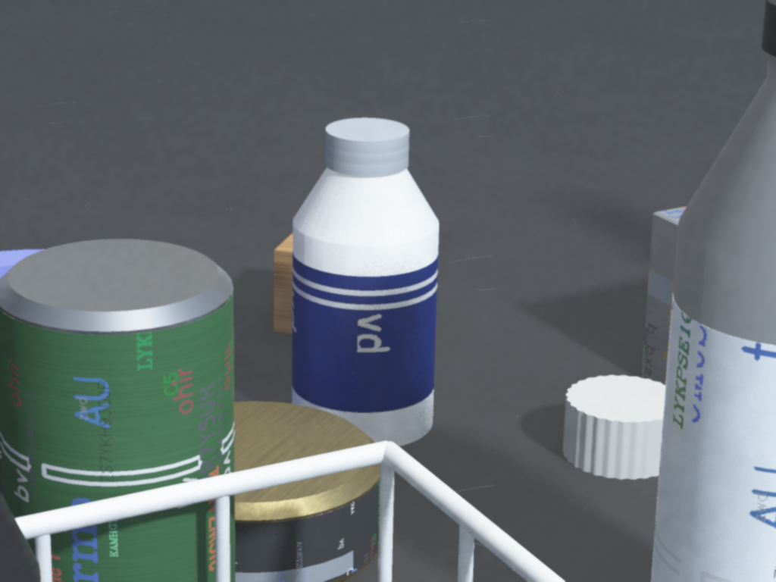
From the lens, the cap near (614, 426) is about 0.717 meters away.
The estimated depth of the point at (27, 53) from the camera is 1.277 meters.
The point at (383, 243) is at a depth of 0.714 meters.
